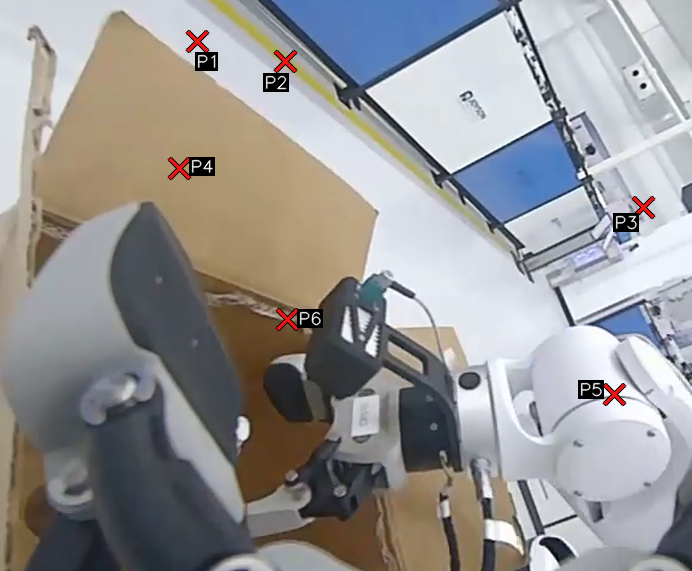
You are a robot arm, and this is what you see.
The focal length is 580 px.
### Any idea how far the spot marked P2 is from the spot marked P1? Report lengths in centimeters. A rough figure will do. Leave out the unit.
72

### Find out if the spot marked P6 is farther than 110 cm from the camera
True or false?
false

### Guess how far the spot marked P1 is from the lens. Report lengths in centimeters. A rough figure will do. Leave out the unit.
216

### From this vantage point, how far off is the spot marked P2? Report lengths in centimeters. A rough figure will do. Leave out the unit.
281

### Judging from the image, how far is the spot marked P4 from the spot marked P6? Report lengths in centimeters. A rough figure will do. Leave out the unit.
16

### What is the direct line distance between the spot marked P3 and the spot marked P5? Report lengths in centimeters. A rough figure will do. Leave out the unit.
705

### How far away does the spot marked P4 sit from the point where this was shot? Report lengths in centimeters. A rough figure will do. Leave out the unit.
37

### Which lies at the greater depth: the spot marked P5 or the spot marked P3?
spot marked P3

